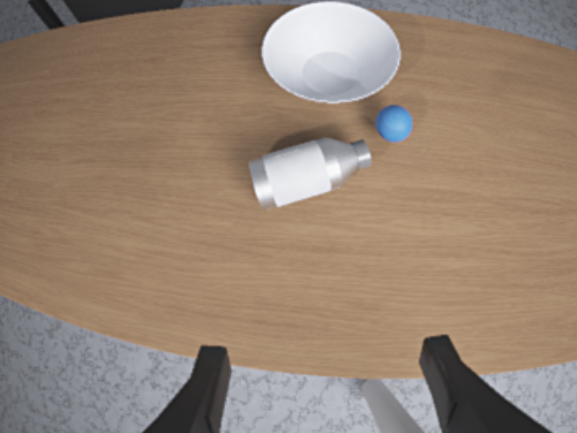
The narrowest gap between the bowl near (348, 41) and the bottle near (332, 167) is 3.7 centimeters.
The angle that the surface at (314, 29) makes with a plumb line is 41 deg.
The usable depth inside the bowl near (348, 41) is 5.2 centimeters.
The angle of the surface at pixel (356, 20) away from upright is 39 deg.
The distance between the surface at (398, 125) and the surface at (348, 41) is 15.1 centimeters.
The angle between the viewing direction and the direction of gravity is 15 deg.
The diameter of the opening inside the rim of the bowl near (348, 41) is 16.1 centimeters.
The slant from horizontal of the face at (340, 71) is 0 deg.
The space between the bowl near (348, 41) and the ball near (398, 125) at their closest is 2.3 centimeters.
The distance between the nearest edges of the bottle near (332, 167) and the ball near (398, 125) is 2.7 centimeters.
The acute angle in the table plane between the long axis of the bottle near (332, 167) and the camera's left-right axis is 16 deg.
